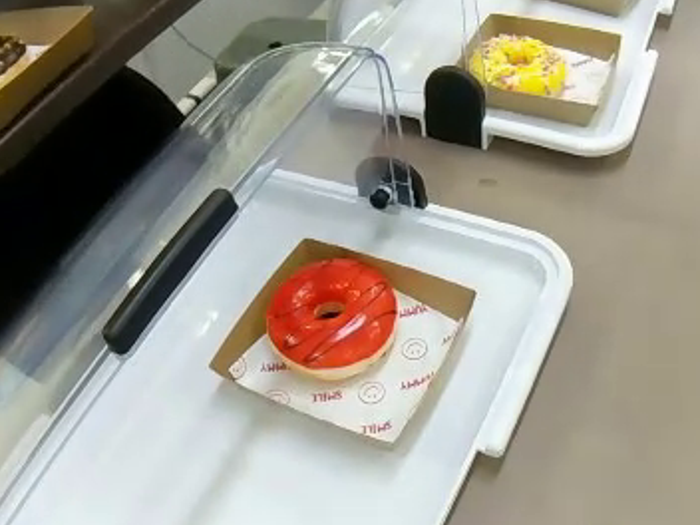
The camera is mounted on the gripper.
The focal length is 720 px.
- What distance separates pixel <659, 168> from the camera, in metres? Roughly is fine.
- Approx. 0.59 m
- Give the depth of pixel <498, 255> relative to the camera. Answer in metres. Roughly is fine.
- Approx. 0.53 m
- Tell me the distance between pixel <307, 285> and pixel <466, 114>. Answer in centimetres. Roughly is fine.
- Approx. 23 cm
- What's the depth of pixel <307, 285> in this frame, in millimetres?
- Approx. 504 mm
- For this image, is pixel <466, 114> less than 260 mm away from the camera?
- No
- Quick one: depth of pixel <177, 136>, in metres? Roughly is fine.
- Approx. 0.43 m
